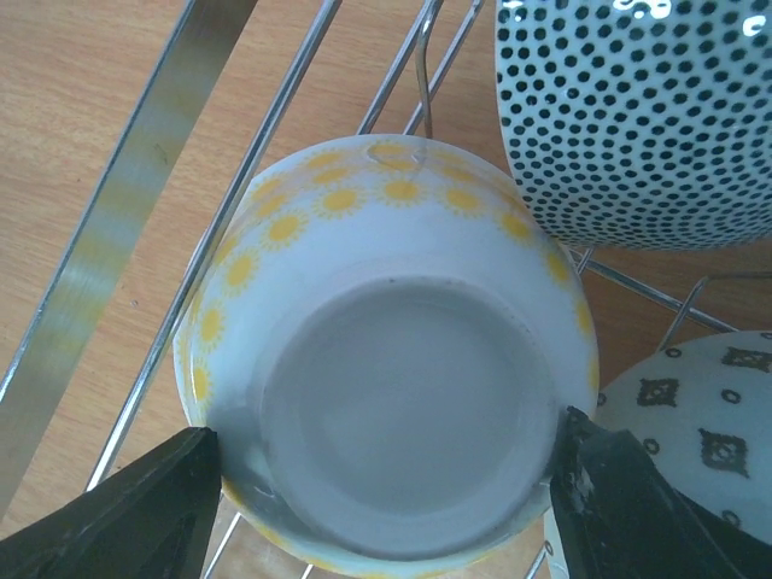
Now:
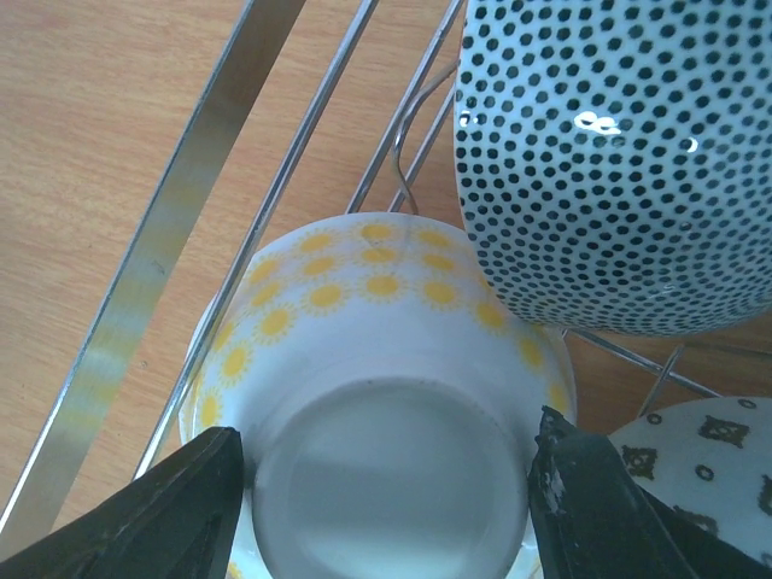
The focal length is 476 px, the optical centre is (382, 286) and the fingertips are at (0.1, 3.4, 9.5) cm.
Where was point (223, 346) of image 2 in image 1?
[226, 258]
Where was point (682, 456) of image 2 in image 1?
[705, 383]
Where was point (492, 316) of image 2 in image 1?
[518, 226]
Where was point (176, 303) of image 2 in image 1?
[170, 240]
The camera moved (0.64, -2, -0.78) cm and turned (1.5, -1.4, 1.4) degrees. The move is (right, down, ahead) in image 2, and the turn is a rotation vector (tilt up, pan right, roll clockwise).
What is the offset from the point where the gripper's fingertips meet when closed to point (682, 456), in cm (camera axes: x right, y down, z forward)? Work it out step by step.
Match in image 1: (705, 383)
Lens distortion: small
Without the rotation = (705, 383) rotated by (-1.5, 1.4, -1.4) degrees = (727, 390)
Shift in y = 390 - 456 = -66 px
Pixels from centre = 390 - 286 = 104 px
Depth = (focal length · move down - pixels from centre · move ahead) / shift = (476 · (-2) - 104 · (-0.78)) / (-66) = (-952 - (-81.12)) / (-66) = -870.88 / (-66) = 13.2 cm
Right of the camera = (x - centre x) · depth / focal length = (682 - 382) · 13.2 / 476 = 8.3 cm
Down from the camera = (y - centre y) · depth / focal length = (456 - 286) · 13.2 / 476 = 4.7 cm
From the fingertips = (right, down, depth) - fingertips = (8.3, 4.7, 13.2) - (0.1, 3.4, 9.5) = (8.2, 1.3, 3.7) cm
Is that point where the fingertips would close? no
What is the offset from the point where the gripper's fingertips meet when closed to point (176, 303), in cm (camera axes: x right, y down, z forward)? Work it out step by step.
Match in image 1: (170, 240)
Lens distortion: small
Without the rotation = (170, 240) rotated by (-1.5, 1.4, -1.4) degrees = (183, 258)
Shift in y = 258 - 303 = -45 px
Pixels from centre = 258 - 286 = -28 px
Depth = (focal length · move down - pixels from centre · move ahead) / shift = (476 · (-2) - (-28) · (-0.78)) / (-45) = (-952 - 21.84) / (-45) = -973.84 / (-45) = 21.6 cm
Right of the camera = (x - centre x) · depth / focal length = (176 - 382) · 21.6 / 476 = -9.3 cm
Down from the camera = (y - centre y) · depth / focal length = (303 - 286) · 21.6 / 476 = 0.8 cm
From the fingertips = (right, down, depth) - fingertips = (-9.3, 0.8, 21.6) - (0.1, 3.4, 9.5) = (-9.4, -2.6, 12.1) cm
Is that point where the fingertips would close? no
